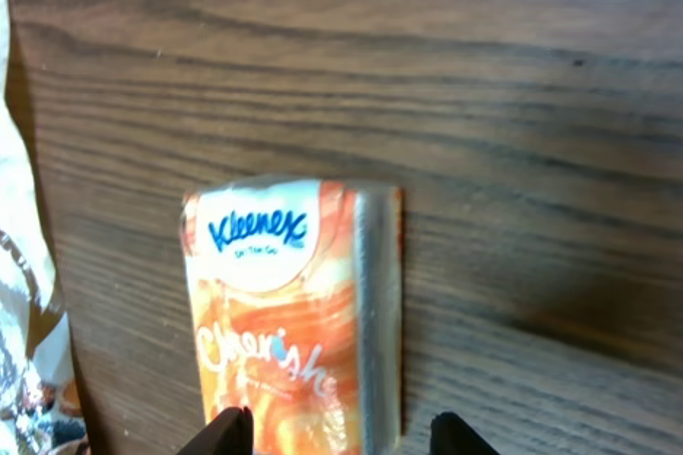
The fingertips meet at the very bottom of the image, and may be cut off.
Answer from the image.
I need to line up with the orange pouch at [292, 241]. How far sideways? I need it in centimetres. left: 1.2 cm
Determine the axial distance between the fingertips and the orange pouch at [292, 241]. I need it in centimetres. 2.8 cm
